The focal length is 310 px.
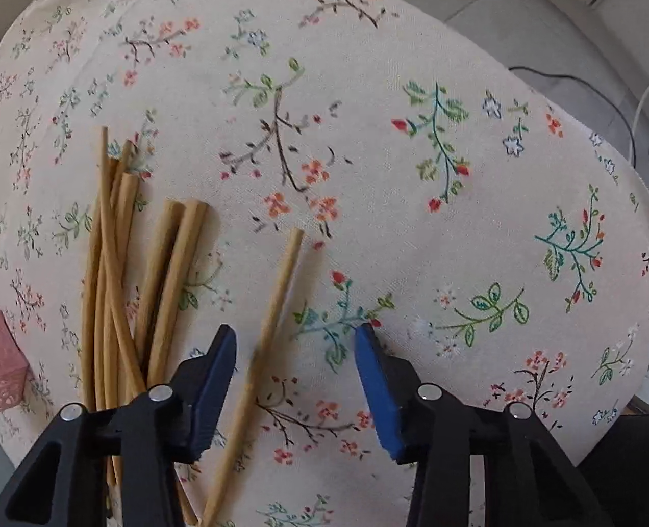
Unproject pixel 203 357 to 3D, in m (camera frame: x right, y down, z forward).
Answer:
(-0.038, 0.030, 0.091)

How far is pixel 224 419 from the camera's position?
0.136 meters

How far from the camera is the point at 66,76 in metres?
0.135

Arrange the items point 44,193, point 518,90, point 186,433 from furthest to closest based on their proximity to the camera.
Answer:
point 44,193
point 518,90
point 186,433

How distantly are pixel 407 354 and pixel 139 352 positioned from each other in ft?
0.421

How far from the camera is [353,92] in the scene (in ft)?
0.383

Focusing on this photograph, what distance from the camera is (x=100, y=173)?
126 mm

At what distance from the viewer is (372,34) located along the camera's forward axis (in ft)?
0.370

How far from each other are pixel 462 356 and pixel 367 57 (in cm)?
13.4

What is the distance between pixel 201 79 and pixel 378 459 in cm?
20.1

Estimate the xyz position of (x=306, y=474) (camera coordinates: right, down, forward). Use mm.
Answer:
(-7, 107, 133)

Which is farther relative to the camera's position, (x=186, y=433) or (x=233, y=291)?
(x=233, y=291)

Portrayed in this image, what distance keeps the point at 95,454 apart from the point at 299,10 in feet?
0.621

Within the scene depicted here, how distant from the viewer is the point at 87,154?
0.135 metres

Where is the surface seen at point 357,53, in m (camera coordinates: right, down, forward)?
(0.017, -0.091, 0.115)

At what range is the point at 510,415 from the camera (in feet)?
0.219

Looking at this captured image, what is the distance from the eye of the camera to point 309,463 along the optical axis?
5.20 inches

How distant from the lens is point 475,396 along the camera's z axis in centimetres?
12.0

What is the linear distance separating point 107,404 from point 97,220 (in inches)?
4.29

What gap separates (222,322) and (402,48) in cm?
14.6

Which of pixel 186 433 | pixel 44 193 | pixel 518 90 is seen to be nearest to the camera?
pixel 186 433

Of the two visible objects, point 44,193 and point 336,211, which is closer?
point 336,211

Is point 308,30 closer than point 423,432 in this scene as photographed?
No
